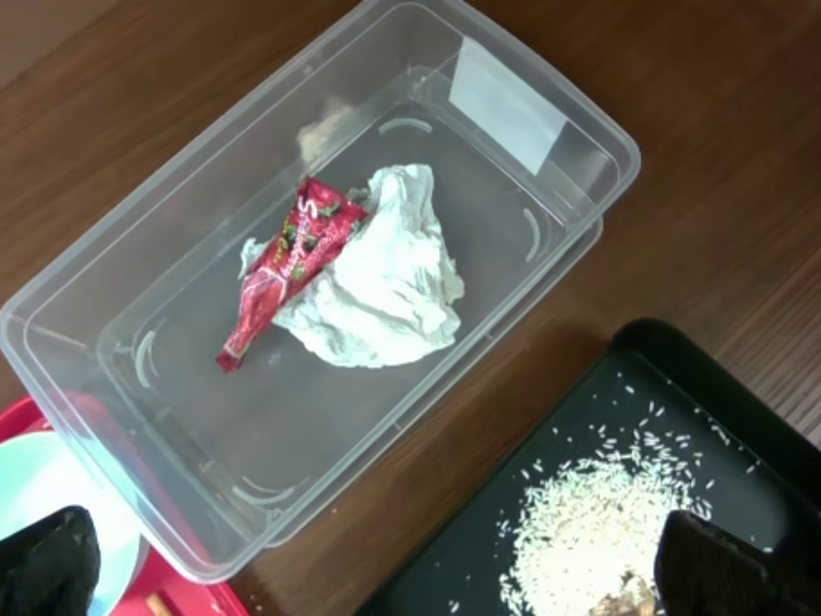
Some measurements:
Operator: At what distance from the camera does the black tray seen at <791, 505> appear? Report lengths in centimeters. A rough figure will do. Spell it out.
Robot: Thirty-six centimetres
Operator: State the lateral offset of the black tray seen at <791, 505> with respect to the gripper tips. Report lengths in centimeters. A rough figure will do. Spell it out.
Robot: Twenty-six centimetres right
Operator: Based on this wrist cam shot, is the red wrapper seen at <323, 218> left of where the TCP is now? Reply YES or NO.
Robot: YES
Operator: Depth estimate for the red wrapper seen at <323, 218>, please. Report lengths in centimeters. A rough figure will do. Spell it out.
Robot: Thirty-eight centimetres
